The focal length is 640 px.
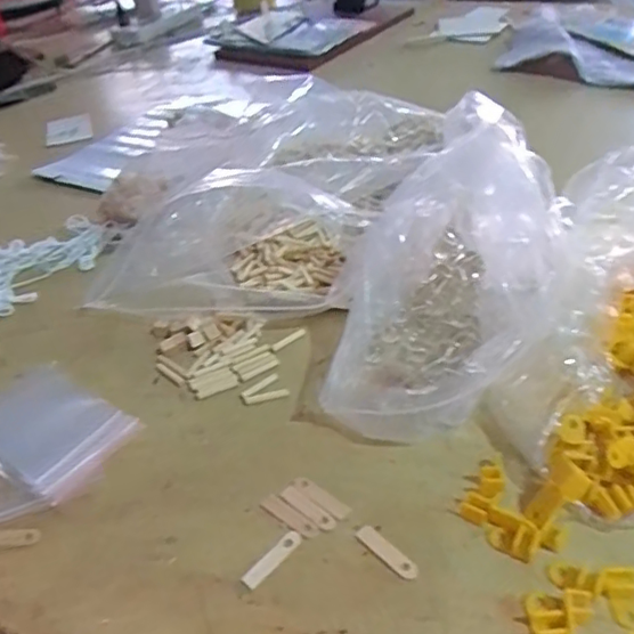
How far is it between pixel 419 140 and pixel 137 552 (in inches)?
18.98

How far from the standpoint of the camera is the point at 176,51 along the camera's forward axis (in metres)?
1.359

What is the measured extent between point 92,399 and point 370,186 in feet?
1.054

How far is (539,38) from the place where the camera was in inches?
37.78

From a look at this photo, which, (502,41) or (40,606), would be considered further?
(502,41)

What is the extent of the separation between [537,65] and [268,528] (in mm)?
805

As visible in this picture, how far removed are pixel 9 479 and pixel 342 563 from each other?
221mm

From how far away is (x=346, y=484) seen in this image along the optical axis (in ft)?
1.262

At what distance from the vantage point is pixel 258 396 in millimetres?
449

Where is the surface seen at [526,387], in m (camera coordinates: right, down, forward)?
(0.130, 0.044, 0.398)

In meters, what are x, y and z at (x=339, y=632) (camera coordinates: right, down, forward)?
(0.011, 0.156, 0.317)

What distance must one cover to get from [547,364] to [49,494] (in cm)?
32.0

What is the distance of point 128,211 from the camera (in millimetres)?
646

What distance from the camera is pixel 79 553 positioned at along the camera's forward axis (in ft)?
1.206

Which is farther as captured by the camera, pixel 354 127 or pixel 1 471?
pixel 354 127

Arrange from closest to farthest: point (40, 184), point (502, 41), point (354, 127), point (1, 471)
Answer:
1. point (1, 471)
2. point (354, 127)
3. point (40, 184)
4. point (502, 41)

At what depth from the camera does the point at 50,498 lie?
0.392 meters

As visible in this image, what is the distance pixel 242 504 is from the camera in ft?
1.248

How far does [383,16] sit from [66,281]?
893 mm

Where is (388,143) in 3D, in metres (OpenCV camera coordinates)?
(0.074, -0.179, 0.661)

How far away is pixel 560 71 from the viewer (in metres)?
0.892

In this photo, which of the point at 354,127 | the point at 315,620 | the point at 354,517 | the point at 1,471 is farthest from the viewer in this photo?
the point at 354,127

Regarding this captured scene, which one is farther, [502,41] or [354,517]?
[502,41]
